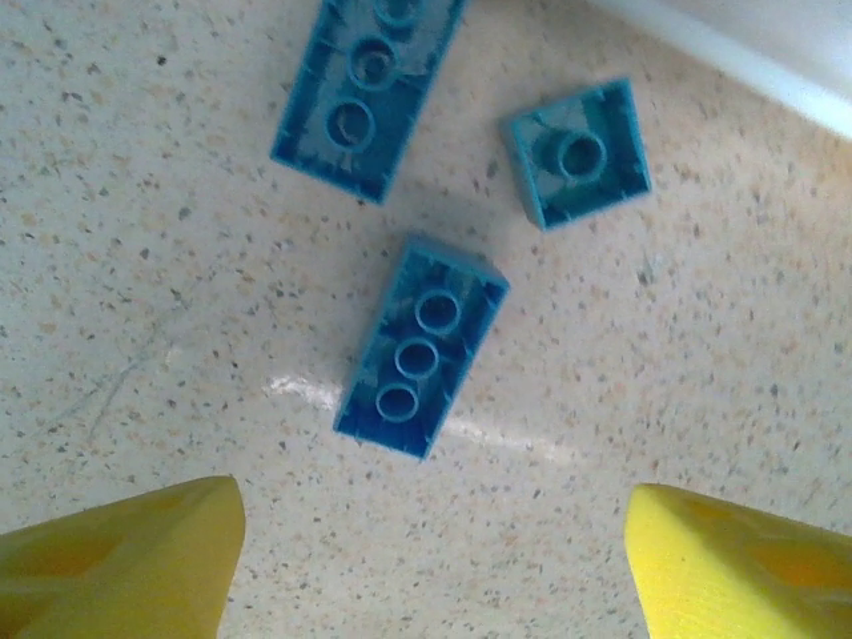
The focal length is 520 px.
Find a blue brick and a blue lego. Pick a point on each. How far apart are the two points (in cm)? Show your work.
Blue brick: at (575, 147), depth ≈ 14.3 cm
Blue lego: at (374, 53), depth ≈ 12.8 cm
Offset across the image ≈ 5.7 cm
Depth offset = 14.3 − 12.8 = 1.5 cm
Straight-line distance = √(offset across the image² + depth offset²) = √(5.7² + 1.5²) = 5.9 cm
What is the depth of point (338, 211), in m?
0.160
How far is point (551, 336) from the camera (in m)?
0.179
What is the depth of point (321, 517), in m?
0.201
